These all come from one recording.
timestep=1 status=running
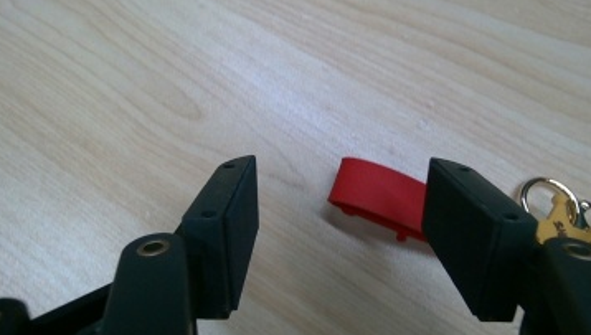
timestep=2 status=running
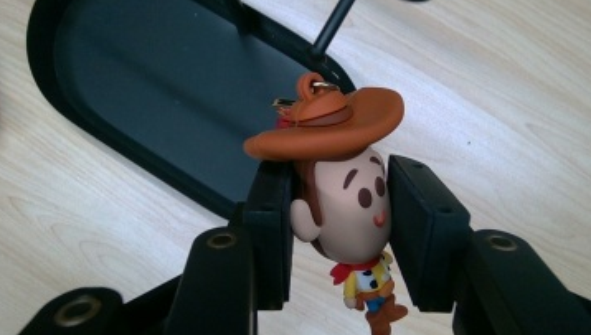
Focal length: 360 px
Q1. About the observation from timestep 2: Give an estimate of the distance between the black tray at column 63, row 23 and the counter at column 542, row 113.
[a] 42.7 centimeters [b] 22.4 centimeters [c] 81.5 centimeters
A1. [a]

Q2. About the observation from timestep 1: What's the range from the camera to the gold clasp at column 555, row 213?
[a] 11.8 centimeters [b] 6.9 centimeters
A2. [a]

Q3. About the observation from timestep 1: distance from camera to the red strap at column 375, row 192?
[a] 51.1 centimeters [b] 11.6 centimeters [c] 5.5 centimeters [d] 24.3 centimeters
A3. [b]

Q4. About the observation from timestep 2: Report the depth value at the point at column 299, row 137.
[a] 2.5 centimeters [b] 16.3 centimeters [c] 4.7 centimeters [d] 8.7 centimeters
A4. [d]

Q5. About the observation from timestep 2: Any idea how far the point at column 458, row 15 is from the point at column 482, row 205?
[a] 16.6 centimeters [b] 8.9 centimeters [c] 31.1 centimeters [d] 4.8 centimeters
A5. [a]

